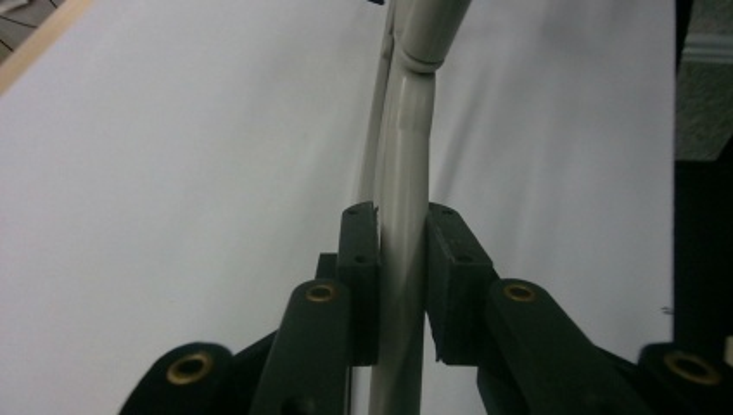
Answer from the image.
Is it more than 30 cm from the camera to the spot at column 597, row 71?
no
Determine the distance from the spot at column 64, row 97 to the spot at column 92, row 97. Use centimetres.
about 3.0 cm
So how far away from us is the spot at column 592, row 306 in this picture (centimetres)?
about 16.2 cm
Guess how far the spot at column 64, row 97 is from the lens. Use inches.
about 12.4 in
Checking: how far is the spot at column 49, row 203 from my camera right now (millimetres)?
about 257 mm
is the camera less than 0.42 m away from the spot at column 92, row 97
yes
